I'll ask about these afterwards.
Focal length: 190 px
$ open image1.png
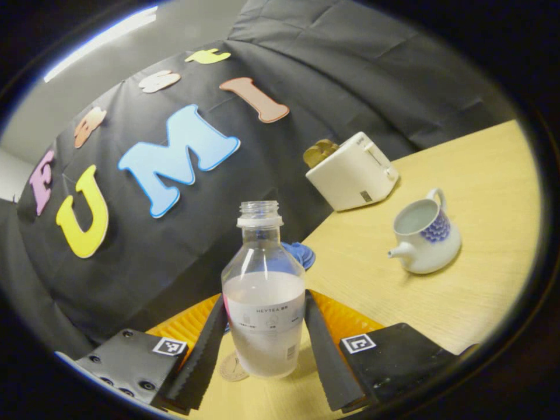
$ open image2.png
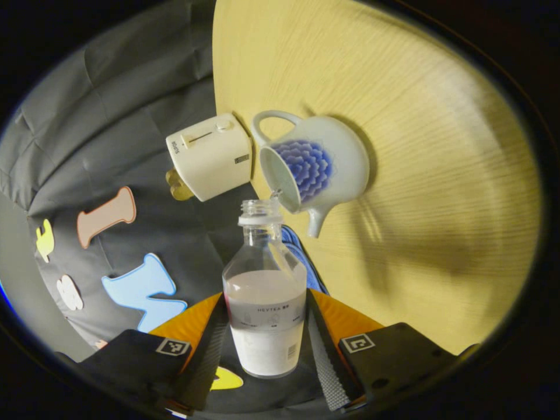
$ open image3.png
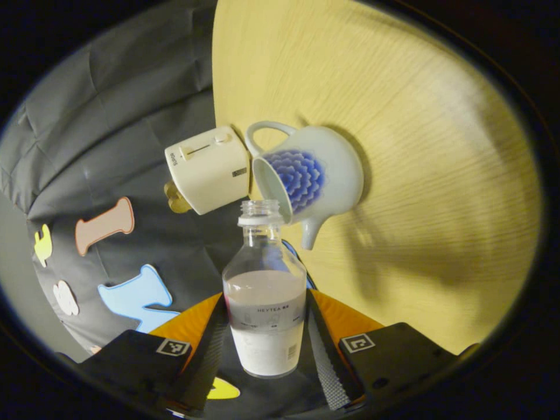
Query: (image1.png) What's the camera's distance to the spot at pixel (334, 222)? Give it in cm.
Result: 55.3 cm
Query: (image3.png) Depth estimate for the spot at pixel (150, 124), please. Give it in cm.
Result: 37.9 cm
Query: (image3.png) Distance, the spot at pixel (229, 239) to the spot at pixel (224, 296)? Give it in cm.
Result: 42.5 cm
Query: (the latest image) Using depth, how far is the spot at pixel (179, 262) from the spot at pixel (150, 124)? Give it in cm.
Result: 47.6 cm
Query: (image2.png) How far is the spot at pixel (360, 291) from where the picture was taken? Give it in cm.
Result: 24.9 cm
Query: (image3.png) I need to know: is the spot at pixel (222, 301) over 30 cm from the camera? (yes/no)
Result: no
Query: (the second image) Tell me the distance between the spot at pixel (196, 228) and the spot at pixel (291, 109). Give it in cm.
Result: 47.5 cm
